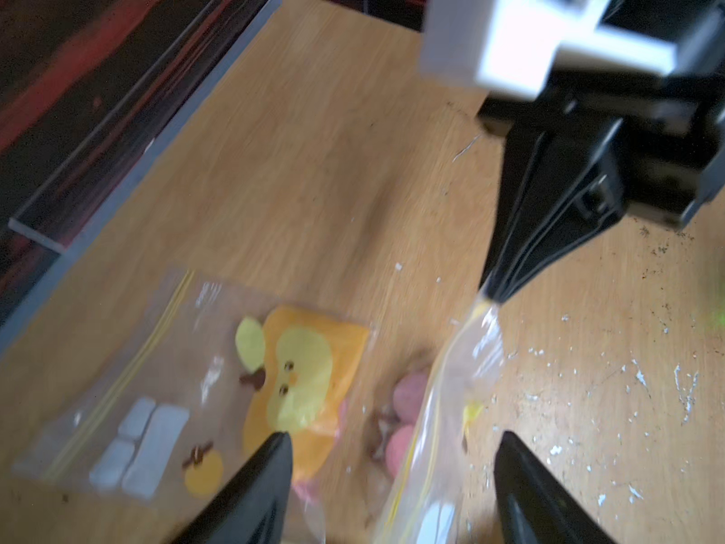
Input: how far apart the spot at 248,63 and the spot at 574,345
(in metres) A rough figure will do.
Output: Straight line: 0.53 m.
Input: Who's farther from the camera here, the spot at 369,360 or the spot at 248,63?
Output: The farther one is the spot at 248,63.
Input: need distance the spot at 135,58 to the spot at 200,47
(in metres) A rough figure will do.
Output: That's roughly 0.10 m.
